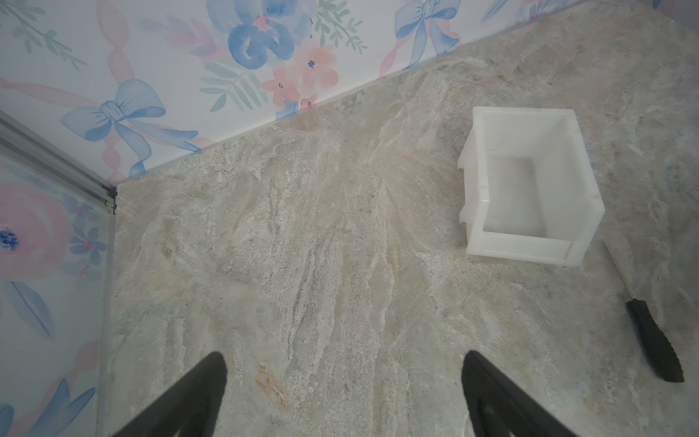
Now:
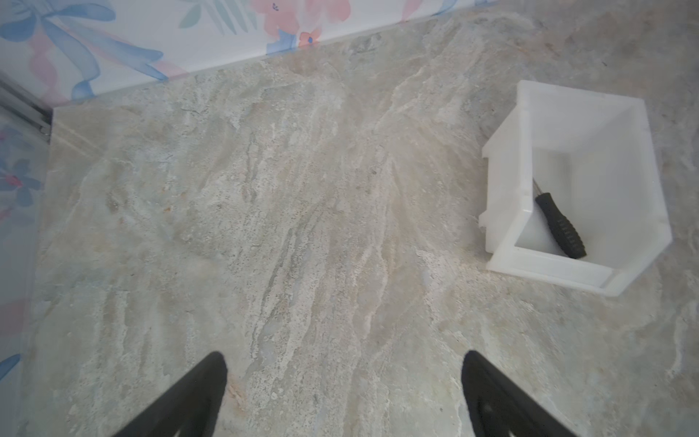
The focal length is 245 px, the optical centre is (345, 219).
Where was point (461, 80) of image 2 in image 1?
[433, 114]
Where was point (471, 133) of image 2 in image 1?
[447, 153]
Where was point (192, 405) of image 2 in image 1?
on the gripper
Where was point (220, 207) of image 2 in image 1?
[251, 241]
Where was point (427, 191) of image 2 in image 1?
[417, 204]
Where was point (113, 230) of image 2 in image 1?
[169, 271]
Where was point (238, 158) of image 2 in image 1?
[262, 201]
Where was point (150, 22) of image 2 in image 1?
[191, 112]
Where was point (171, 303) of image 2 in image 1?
[219, 323]
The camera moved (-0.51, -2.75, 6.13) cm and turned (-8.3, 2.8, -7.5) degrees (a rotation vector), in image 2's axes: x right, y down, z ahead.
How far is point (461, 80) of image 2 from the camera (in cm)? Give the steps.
In image 1: (433, 114)
Lens distortion: small, but non-square pixels can throw off triangulation
Estimated depth ≈ 34.3 cm
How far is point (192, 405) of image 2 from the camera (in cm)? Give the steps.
In image 1: it moves with the camera, so can't triangulate
Estimated depth ≈ 7.3 cm
